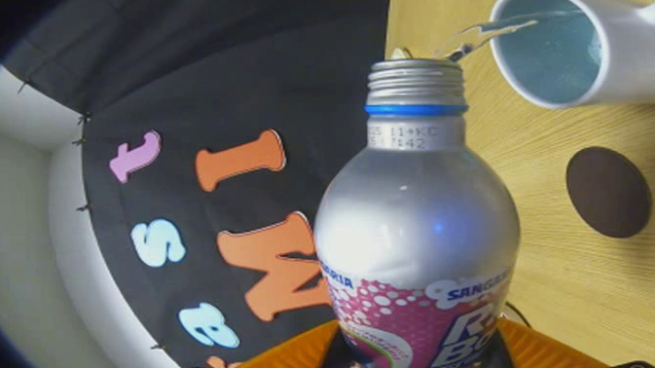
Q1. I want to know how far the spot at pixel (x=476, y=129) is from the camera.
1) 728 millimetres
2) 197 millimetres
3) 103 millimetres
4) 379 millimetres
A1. 4

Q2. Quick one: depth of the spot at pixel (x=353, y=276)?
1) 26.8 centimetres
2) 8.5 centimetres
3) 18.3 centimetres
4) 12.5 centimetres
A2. 2

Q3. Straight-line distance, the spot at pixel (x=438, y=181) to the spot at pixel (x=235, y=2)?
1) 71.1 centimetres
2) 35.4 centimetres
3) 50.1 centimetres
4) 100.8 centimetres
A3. 4

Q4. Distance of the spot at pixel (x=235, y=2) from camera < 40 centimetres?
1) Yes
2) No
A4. 2

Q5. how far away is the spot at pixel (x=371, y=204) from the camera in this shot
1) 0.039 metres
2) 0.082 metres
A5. 2

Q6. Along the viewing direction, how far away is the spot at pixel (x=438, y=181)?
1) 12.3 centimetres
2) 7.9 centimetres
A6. 2

